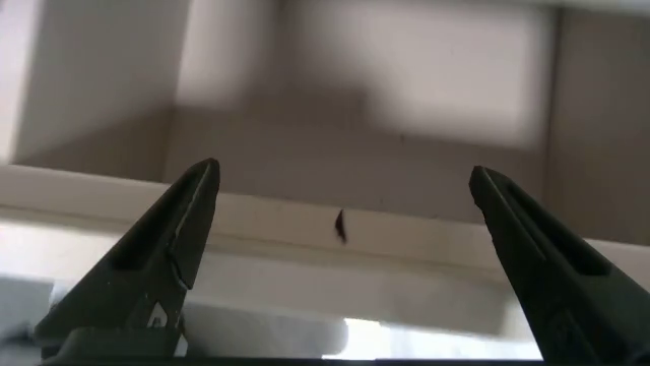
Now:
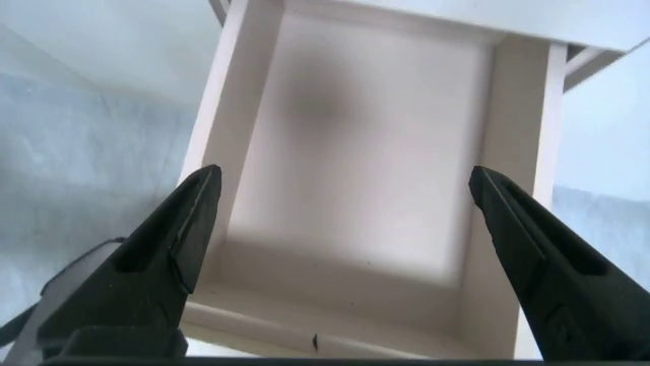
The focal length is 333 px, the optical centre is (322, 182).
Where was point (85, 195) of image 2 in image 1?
out of view
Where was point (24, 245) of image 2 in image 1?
out of view
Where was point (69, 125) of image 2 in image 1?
out of view
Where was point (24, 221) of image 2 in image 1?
out of view
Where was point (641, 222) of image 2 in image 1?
out of view
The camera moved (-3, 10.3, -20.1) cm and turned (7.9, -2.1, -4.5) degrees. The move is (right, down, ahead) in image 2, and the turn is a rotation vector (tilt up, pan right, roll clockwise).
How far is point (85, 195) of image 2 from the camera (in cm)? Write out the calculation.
Same point in image 1: out of view, so can't triangulate
Depth ≈ 83.8 cm
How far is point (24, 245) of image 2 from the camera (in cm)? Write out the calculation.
Same point in image 1: out of view, so can't triangulate
Depth ≈ 81.8 cm
